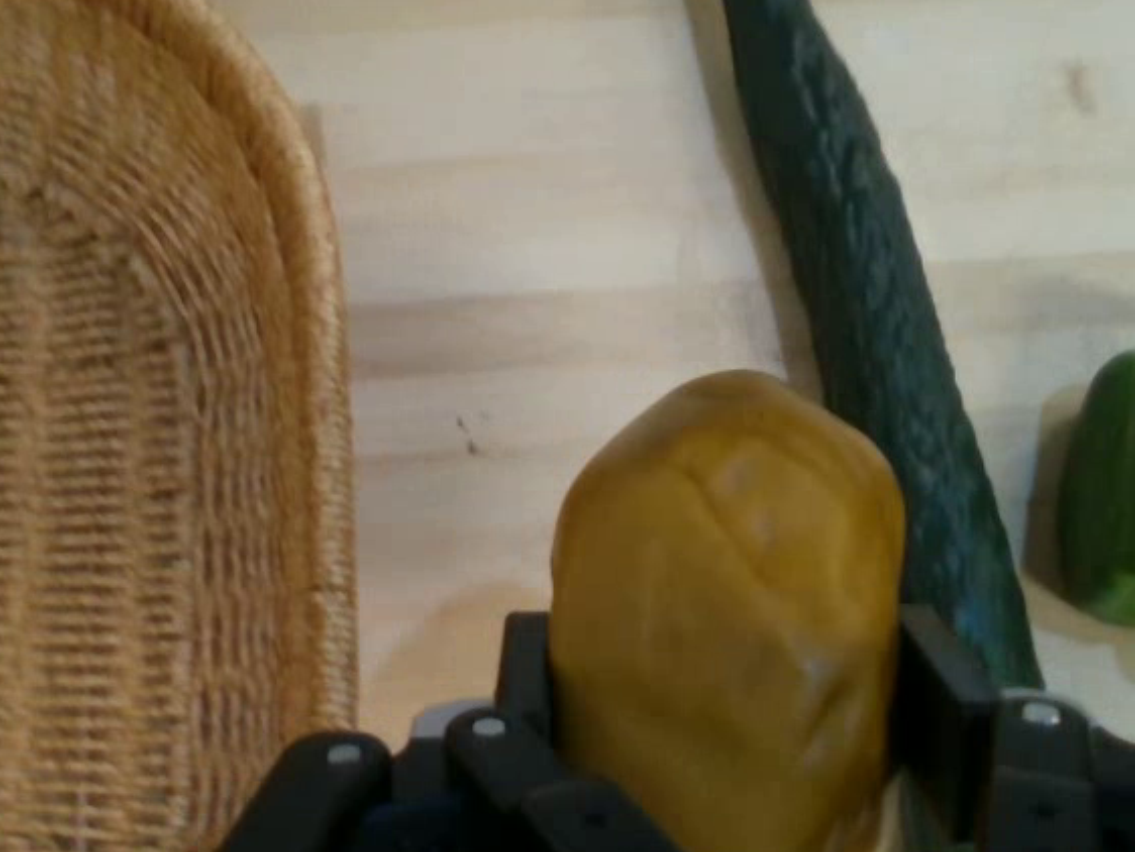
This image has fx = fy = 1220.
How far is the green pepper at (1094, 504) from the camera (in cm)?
34.8
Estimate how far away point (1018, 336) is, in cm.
37.8
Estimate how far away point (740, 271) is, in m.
0.381
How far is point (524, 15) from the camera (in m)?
0.408
